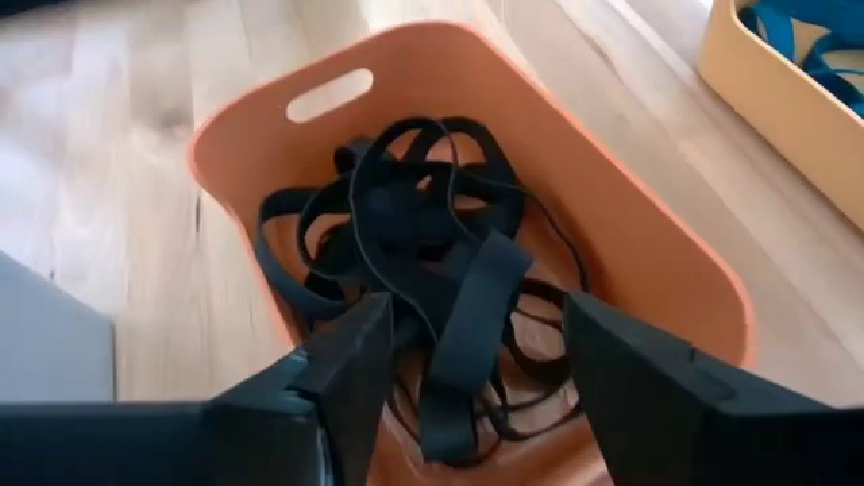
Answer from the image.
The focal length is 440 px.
| gripper advance needed to reach the orange basket near (442, 73) | 14.1 cm |
| required vertical TCP shift to the orange basket near (442, 73), wrist frame | up 5.8 cm |
| the orange basket near (442, 73) side-to-side offset relative to the gripper | left 0.5 cm |
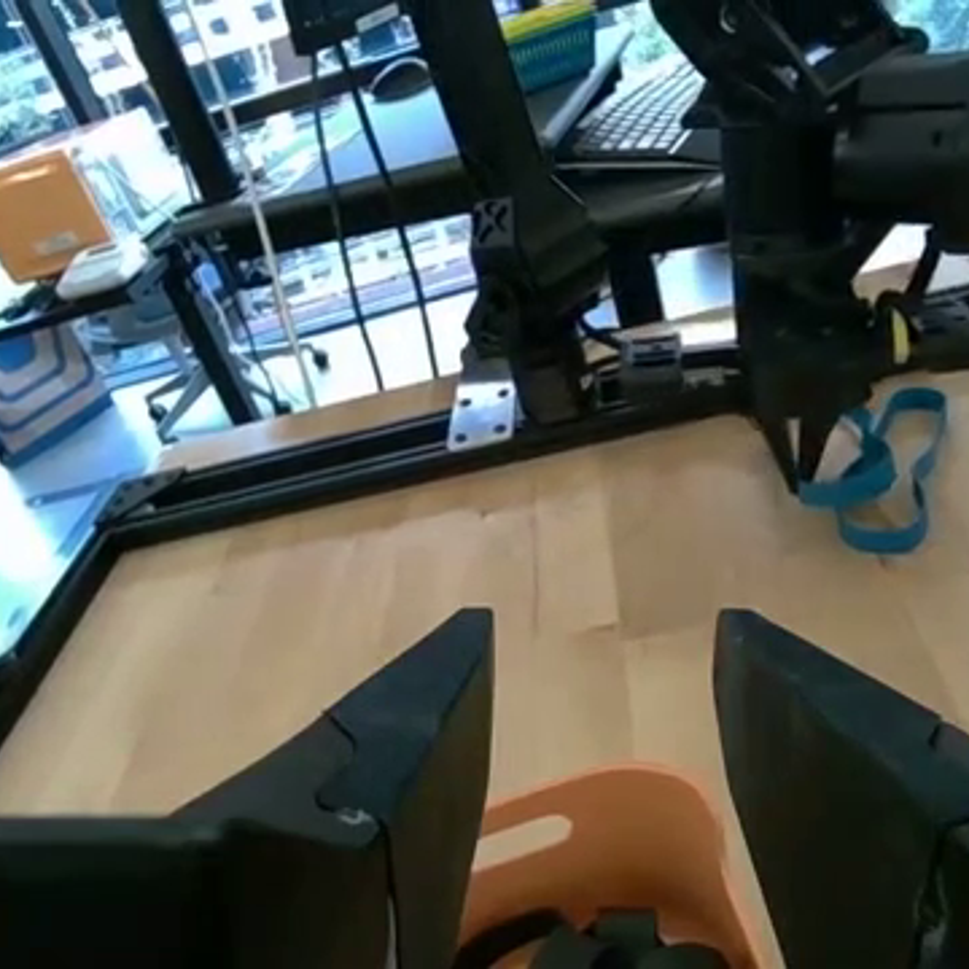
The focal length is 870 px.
| gripper advance needed to reach the orange basket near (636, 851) | 14.5 cm |
| required vertical TCP shift to the orange basket, wrist frame | down 16.5 cm |
| the orange basket side-to-side offset relative to the gripper | right 2.5 cm |
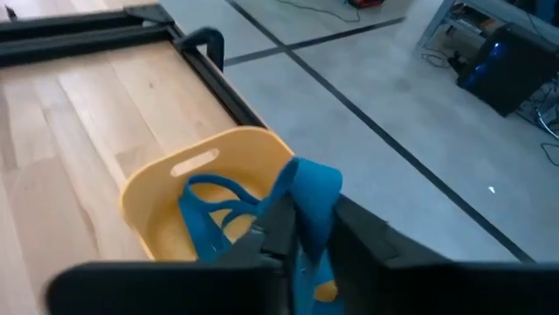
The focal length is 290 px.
| gripper advance needed to reach the yellow basket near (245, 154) | 16.7 cm |
| the yellow basket side-to-side offset relative to the gripper | left 4.3 cm |
